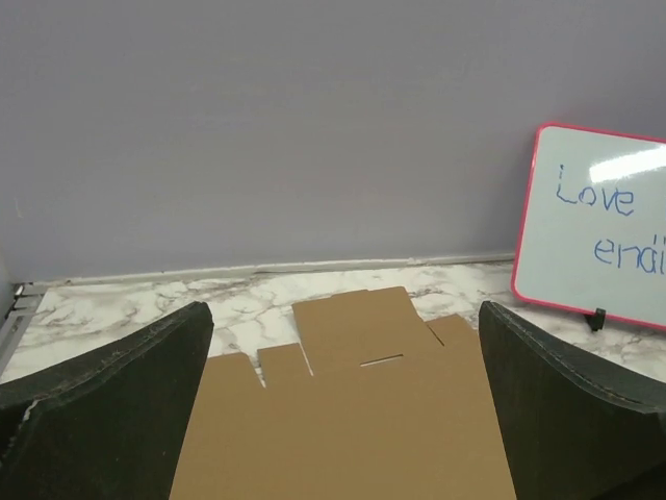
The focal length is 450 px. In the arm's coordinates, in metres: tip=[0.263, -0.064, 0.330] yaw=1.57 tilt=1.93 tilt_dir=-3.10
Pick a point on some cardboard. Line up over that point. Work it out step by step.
Cardboard: at (368, 427)
Where the gripper would land: below the picture
Error right in the picture ≈ 0.046 m
Error up in the picture ≈ 0.214 m
Picture right, in the arm's axes = (cos(yaw), sin(yaw)) = (cos(1.57), sin(1.57)) = (0.001, 1.000)
Picture up, in the arm's axes = (-sin(yaw), cos(yaw)) = (-1.000, 0.001)
Move = error right × picture right + error up × picture up = 0.046 × (0.001, 1.000) + 0.214 × (-1.000, 0.001) = (-0.214, 0.046) m
Target = tip + move = (0.263, -0.064) + (-0.214, 0.046) = (0.049, -0.018) m
Distance to move = √((-0.214)² + 0.046²) = 0.219 m
Lined up already (within 0.02 m)? 0.219 ≥ 0.02, so no
